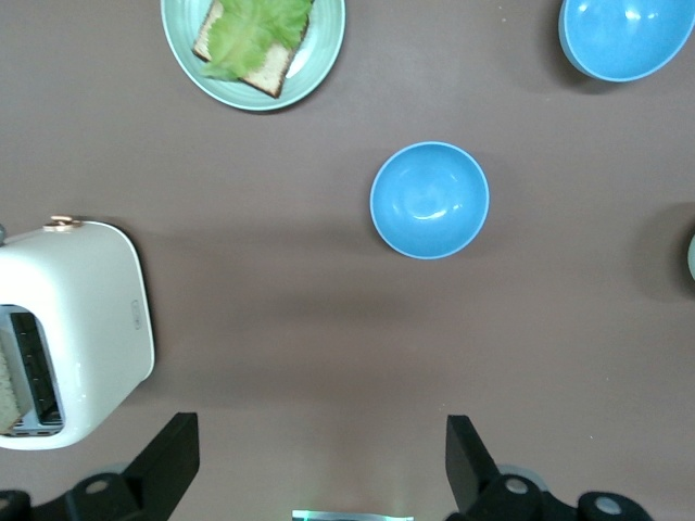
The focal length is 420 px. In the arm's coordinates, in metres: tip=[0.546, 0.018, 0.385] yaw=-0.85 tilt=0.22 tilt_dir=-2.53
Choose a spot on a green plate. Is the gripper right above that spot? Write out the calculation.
Green plate: at (326, 54)
Going straight down, the gripper lands at: (349, 221)
Gap right in the image ≈ -0.022 m
Gap up in the image ≈ 0.193 m
Image right, in the arm's axes = (cos(yaw), sin(yaw)) = (cos(-0.85), sin(-0.85)) = (0.660, -0.751)
Image up, in the arm's axes = (-sin(yaw), cos(yaw)) = (0.751, 0.660)
Move = gap right × image right + gap up × image up = -0.022 × (0.660, -0.751) + 0.193 × (0.751, 0.660) = (0.130, 0.144) m
Target = tip + move = (0.546, 0.018) + (0.130, 0.144) = (0.676, 0.162) m
Distance to move = √(0.130² + 0.144²) = 0.194 m
Lined up (within 0.02 m)? 0.194 ≥ 0.02, so no
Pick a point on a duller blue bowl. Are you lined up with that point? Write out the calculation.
Duller blue bowl: at (429, 199)
Going straight down, the gripper lands at: (349, 221)
Gap right in the image ≈ 0.099 m
Gap up in the image ≈ 0.028 m
Image right, in the arm's axes = (cos(yaw), sin(yaw)) = (cos(-0.85), sin(-0.85)) = (0.660, -0.751)
Image up, in the arm's axes = (-sin(yaw), cos(yaw)) = (0.751, 0.660)
Move = gap right × image right + gap up × image up = 0.099 × (0.660, -0.751) + 0.028 × (0.751, 0.660) = (0.086, -0.056) m
Target = tip + move = (0.546, 0.018) + (0.086, -0.056) = (0.632, -0.038) m
Distance to move = √(0.086² + (-0.056)²) = 0.103 m
Lined up (within 0.02 m)? 0.103 ≥ 0.02, so no
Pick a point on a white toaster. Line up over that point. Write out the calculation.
White toaster: at (81, 326)
Going straight down, the gripper lands at: (349, 221)
Gap right in the image ≈ -0.270 m
Gap up in the image ≈ -0.073 m
Image right, in the arm's axes = (cos(yaw), sin(yaw)) = (cos(-0.85), sin(-0.85)) = (0.660, -0.751)
Image up, in the arm's axes = (-sin(yaw), cos(yaw)) = (0.751, 0.660)
Move = gap right × image right + gap up × image up = -0.270 × (0.660, -0.751) + (-0.073) × (0.751, 0.660) = (-0.233, 0.155) m
Target = tip + move = (0.546, 0.018) + (-0.233, 0.155) = (0.313, 0.173) m
Distance to move = √((-0.233)² + 0.155²) = 0.280 m
Lined up to begin with (within 0.02 m)? 0.280 ≥ 0.02, so no
